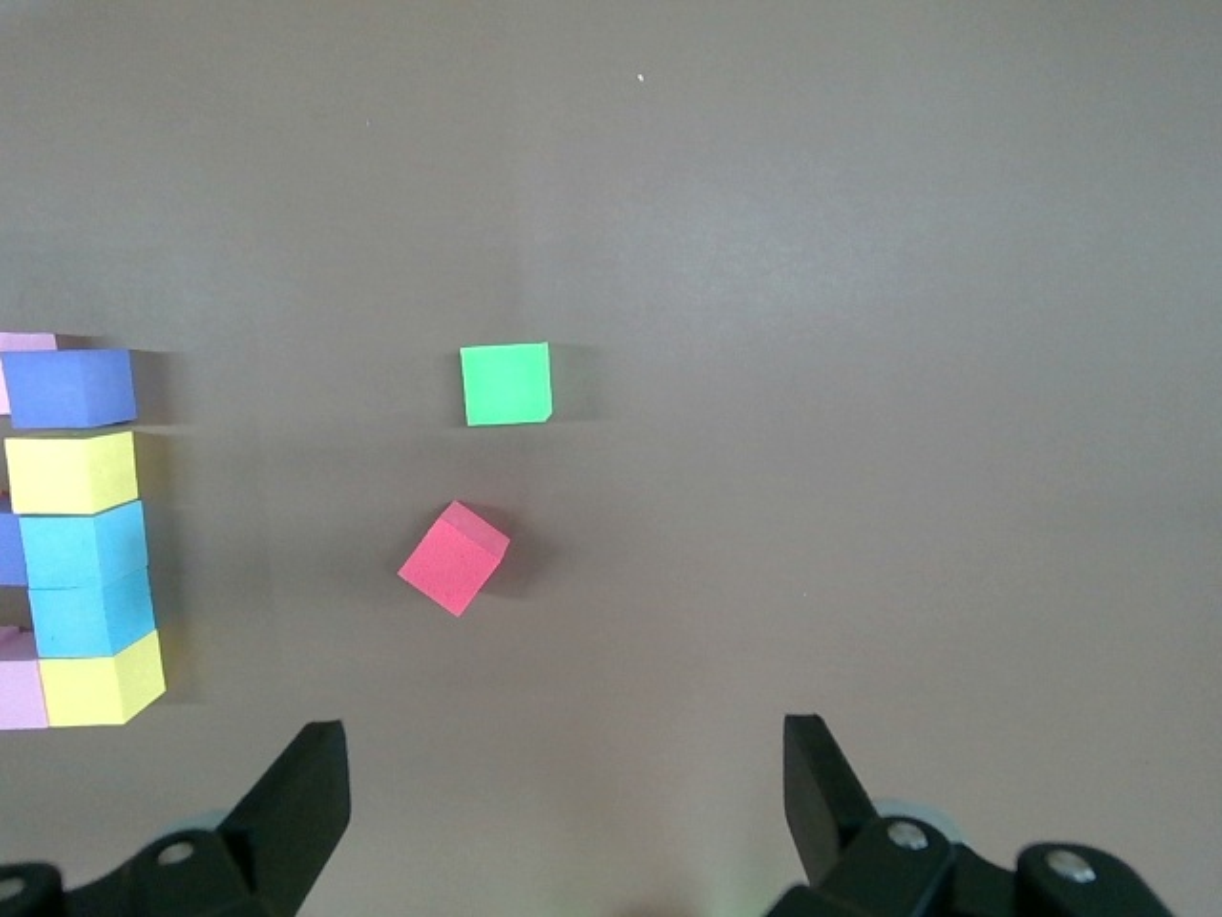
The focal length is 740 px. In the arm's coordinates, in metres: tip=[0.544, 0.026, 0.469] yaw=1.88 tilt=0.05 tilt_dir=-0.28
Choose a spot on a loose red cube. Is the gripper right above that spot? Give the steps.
Loose red cube: at (455, 558)
Going straight down, the gripper lands at: (612, 444)
Error right in the image ≈ -0.125 m
Error up in the image ≈ -0.082 m
Image right, in the arm's axes = (cos(yaw), sin(yaw)) = (cos(1.88), sin(1.88)) = (-0.304, 0.953)
Image up, in the arm's axes = (-sin(yaw), cos(yaw)) = (-0.953, -0.304)
Move = error right · image right + error up · image up = -0.125 · (-0.304, 0.953) + (-0.082) · (-0.953, -0.304) = (0.116, -0.094) m
New position = tip + move = (0.544, 0.026) + (0.116, -0.094) = (0.660, -0.068) m
Distance to move = √(0.116² + (-0.094)²) = 0.149 m
Lined up (within 0.02 m)? 0.149 ≥ 0.02, so no
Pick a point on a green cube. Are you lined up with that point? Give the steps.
Green cube: at (505, 386)
Going straight down, the gripper lands at: (612, 444)
Error right in the image ≈ -0.081 m
Error up in the image ≈ 0.053 m
Image right, in the arm's axes = (cos(yaw), sin(yaw)) = (cos(1.88), sin(1.88)) = (-0.304, 0.953)
Image up, in the arm's axes = (-sin(yaw), cos(yaw)) = (-0.953, -0.304)
Move = error right · image right + error up · image up = -0.081 · (-0.304, 0.953) + 0.053 · (-0.953, -0.304) = (-0.026, -0.093) m
New position = tip + move = (0.544, 0.026) + (-0.026, -0.093) = (0.518, -0.067) m
Distance to move = √((-0.026)² + (-0.093)²) = 0.097 m
Lined up (within 0.02 m)? 0.097 ≥ 0.02, so no
